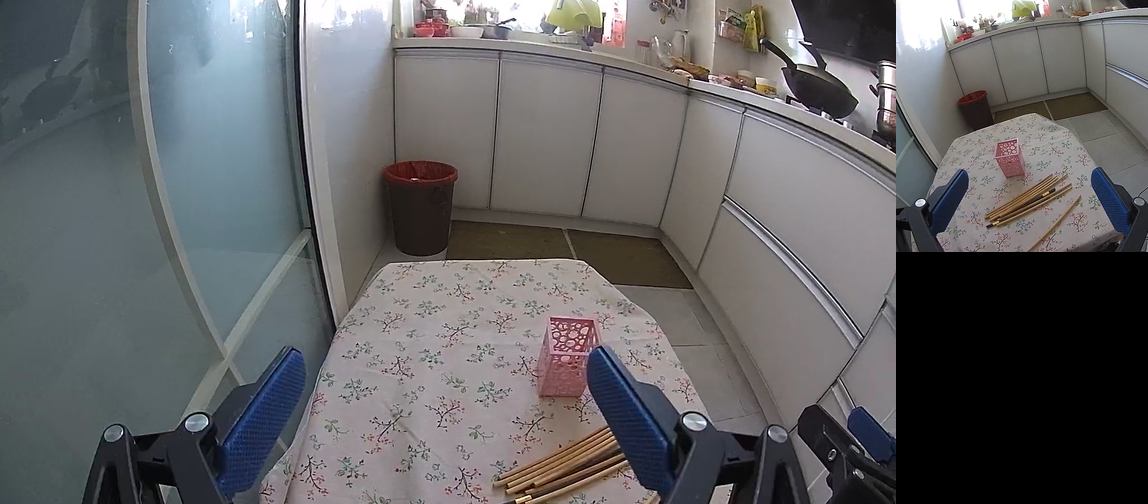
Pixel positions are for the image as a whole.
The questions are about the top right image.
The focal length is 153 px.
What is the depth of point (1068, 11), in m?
1.24
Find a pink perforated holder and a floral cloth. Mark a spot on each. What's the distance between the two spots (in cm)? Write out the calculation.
Pink perforated holder: at (1010, 158), depth ≈ 43.7 cm
Floral cloth: at (988, 241), depth ≈ 30.1 cm
Difference across the image ≈ 21.3 cm
Depth difference = 43.7 − 30.1 = 13.6 cm
Straight-line distance = √(difference across the image² + depth difference²) = √(21.3² + 13.6²) = 25.3 cm
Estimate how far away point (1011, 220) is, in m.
0.35
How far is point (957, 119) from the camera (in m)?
1.11
